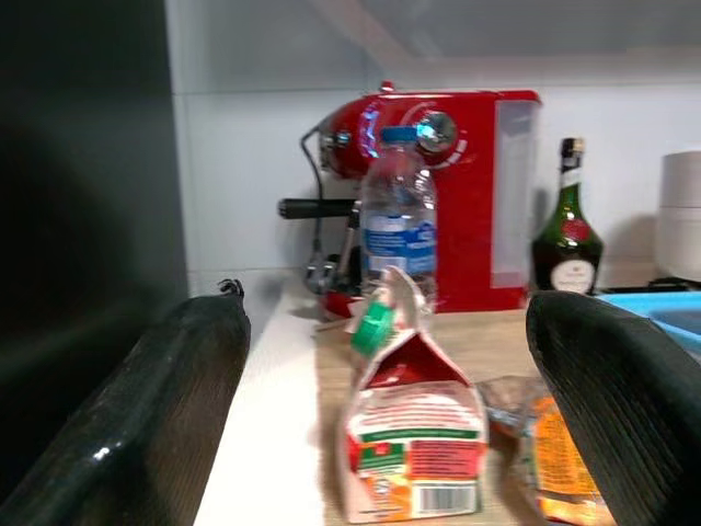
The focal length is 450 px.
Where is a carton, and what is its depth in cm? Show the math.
Position in the image: (414, 438)
Opposite edges: (350, 398), (473, 386)
Span in pixels = sqrt((473 - 350)^2 + (398 - 386)^2) = 124 px
Actual span ≈ 5.9 cm
Distance = focal length * actual span / span in pixels = 450 * 5.9 / 124 = 21.4 cm
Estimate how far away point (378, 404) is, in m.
0.217
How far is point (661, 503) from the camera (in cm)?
6.1
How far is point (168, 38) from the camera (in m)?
0.609
